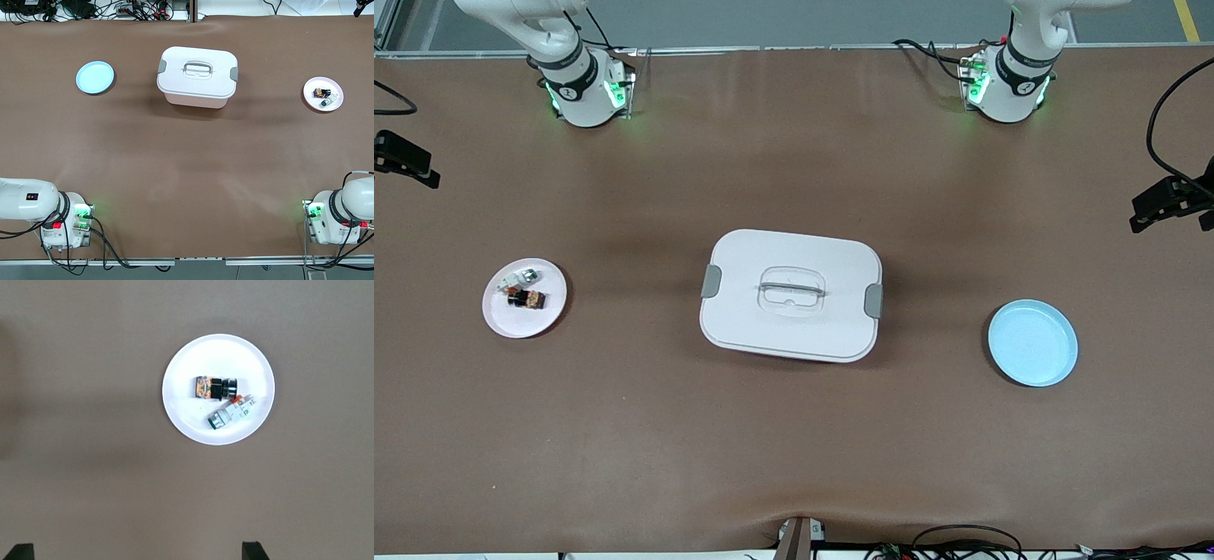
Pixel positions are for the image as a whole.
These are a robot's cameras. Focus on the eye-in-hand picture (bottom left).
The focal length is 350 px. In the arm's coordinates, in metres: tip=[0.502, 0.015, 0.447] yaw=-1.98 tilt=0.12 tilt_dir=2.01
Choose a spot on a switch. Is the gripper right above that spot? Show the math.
Switch: pixel (215, 387)
Where the gripper would land: (172, 403)
Error right in the picture ≈ 0.070 m
Error up in the picture ≈ 0.028 m
Picture right, in the arm's axes = (cos(yaw), sin(yaw)) = (cos(-1.98), sin(-1.98)) = (-0.398, -0.917)
Picture up, in the arm's axes = (-sin(yaw), cos(yaw)) = (0.917, -0.398)
Move = error right · picture right + error up · picture up = 0.070 · (-0.398, -0.917) + 0.028 · (0.917, -0.398) = (-0.002, -0.075) m
Goal = tip + move = (0.502, 0.015) + (-0.002, -0.075) = (0.500, -0.060) m
Distance to move = √((-0.002)² + (-0.075)²) = 0.075 m
Lined up (within 0.02 m)? 0.075 ≥ 0.02, so no
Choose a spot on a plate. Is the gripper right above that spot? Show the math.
Plate: pixel (182, 398)
Where the gripper would land: (172, 403)
Error right in the picture ≈ 0.017 m
Error up in the picture ≈ 0.009 m
Picture right, in the arm's axes = (cos(yaw), sin(yaw)) = (cos(-1.98), sin(-1.98)) = (-0.398, -0.917)
Picture up, in the arm's axes = (-sin(yaw), cos(yaw)) = (0.917, -0.398)
Move = error right · picture right + error up · picture up = 0.017 · (-0.398, -0.917) + 0.009 · (0.917, -0.398) = (0.001, -0.019) m
Goal = tip + move = (0.502, 0.015) + (0.001, -0.019) = (0.503, -0.004) m
Distance to move = √(0.001² + (-0.019)²) = 0.019 m
Lined up (within 0.02 m)? 0.019 < 0.02, so yes
